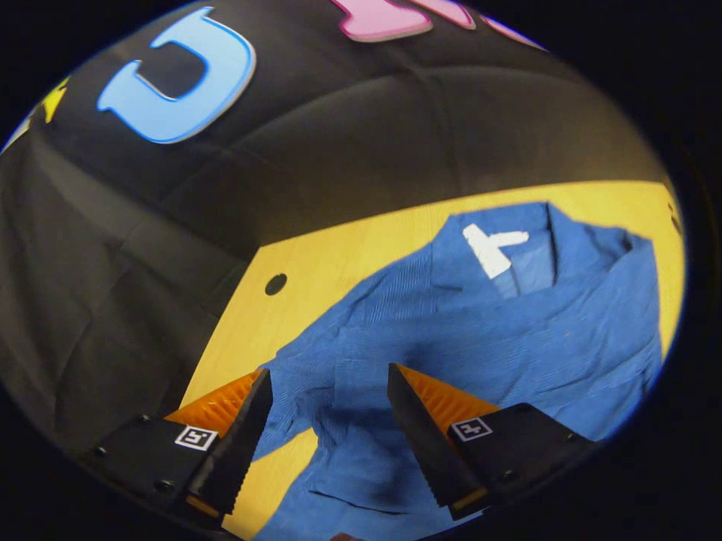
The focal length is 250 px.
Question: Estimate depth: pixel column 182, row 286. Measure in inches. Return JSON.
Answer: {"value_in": 21.3}

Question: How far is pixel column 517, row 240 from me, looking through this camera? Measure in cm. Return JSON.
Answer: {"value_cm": 26.5}

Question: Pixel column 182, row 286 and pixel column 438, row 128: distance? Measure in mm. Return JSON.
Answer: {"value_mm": 726}

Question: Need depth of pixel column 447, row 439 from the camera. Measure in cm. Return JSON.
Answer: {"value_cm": 6.9}

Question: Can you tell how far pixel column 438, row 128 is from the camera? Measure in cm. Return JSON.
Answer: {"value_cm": 27.3}

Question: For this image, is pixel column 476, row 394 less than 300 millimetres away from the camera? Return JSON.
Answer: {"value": true}

